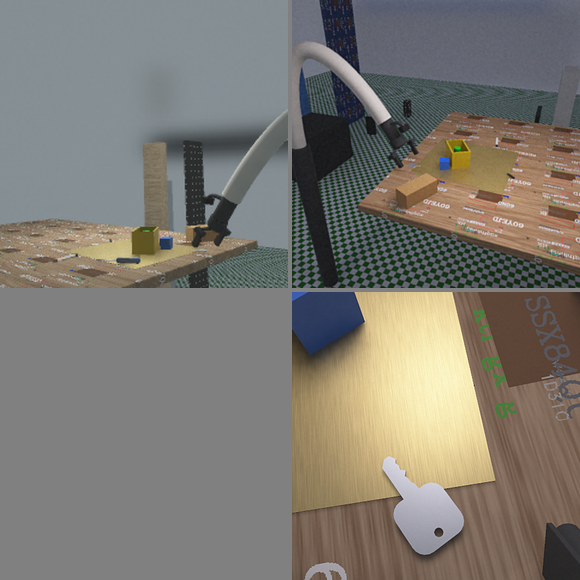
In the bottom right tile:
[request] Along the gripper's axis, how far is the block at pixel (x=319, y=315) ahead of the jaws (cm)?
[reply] 6.8 cm
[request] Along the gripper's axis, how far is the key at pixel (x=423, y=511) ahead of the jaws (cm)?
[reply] 2.5 cm
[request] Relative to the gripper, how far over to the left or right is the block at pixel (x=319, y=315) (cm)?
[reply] Left by 4.9 cm
